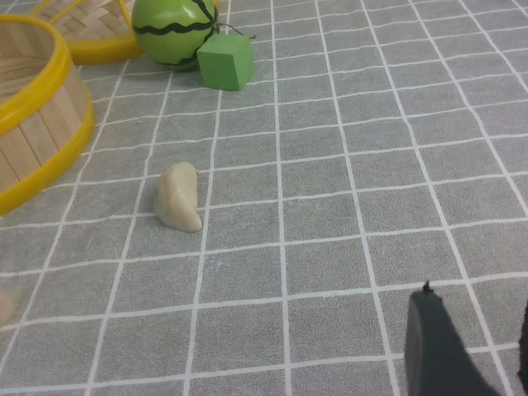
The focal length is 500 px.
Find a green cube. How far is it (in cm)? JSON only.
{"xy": [224, 54], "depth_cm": 40.8}
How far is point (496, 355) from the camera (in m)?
0.223
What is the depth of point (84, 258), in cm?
31.0
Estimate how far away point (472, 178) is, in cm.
30.7
